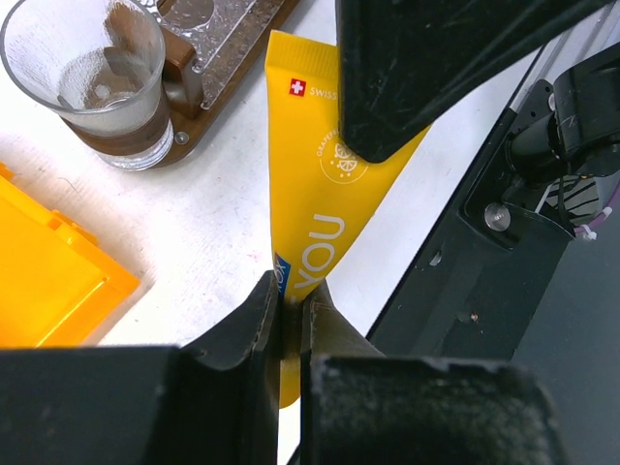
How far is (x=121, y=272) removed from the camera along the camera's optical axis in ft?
0.912

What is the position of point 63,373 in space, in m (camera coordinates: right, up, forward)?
(-0.021, -0.012, 0.032)

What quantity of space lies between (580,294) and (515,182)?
0.138 meters

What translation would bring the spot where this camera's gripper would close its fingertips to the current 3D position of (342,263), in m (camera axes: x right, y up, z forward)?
(0.037, -0.008, 0.207)

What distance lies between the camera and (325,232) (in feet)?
0.343

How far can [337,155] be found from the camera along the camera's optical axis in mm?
94

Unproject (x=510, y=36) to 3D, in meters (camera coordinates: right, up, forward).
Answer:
(0.035, 0.035, 0.066)

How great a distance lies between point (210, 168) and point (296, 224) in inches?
10.42

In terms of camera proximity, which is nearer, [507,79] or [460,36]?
[460,36]

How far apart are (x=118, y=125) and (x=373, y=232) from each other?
23.4 cm

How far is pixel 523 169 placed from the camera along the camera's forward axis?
0.389 metres

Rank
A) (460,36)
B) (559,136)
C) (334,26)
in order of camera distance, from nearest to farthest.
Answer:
1. (460,36)
2. (559,136)
3. (334,26)

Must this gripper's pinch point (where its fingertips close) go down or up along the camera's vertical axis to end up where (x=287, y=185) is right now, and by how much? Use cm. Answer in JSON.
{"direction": "up", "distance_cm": 3.1}

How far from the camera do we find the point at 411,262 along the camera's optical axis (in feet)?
1.226

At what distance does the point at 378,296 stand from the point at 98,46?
11.62 inches

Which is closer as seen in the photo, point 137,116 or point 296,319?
point 296,319

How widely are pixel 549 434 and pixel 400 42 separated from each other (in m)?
0.066

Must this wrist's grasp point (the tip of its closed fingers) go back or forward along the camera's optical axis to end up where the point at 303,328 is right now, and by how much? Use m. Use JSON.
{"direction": "back", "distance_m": 0.059}

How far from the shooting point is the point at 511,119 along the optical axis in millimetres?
417

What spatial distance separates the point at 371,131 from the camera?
8.7cm

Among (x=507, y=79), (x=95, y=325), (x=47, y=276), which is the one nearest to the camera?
(x=95, y=325)

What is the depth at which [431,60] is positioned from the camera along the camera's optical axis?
7.2 centimetres

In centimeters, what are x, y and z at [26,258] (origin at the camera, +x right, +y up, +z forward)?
(-22.6, -1.7, 30.2)

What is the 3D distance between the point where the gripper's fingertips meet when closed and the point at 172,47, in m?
0.193

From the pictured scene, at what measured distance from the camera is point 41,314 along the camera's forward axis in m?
0.297

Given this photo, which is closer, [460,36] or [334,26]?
[460,36]

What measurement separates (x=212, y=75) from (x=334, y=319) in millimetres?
276
